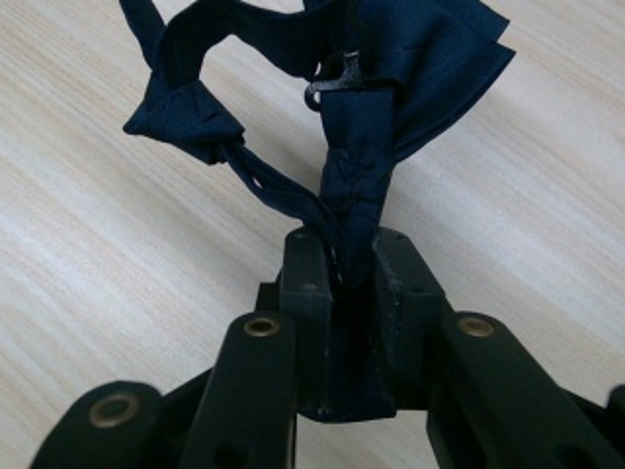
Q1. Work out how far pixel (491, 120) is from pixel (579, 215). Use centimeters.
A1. 4.8 centimeters

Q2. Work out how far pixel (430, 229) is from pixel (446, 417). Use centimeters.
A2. 9.6 centimeters

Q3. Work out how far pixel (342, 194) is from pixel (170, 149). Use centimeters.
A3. 9.9 centimeters

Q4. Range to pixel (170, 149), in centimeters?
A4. 16.3 centimeters

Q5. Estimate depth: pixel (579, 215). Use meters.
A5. 0.158 meters

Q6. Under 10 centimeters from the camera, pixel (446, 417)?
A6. yep

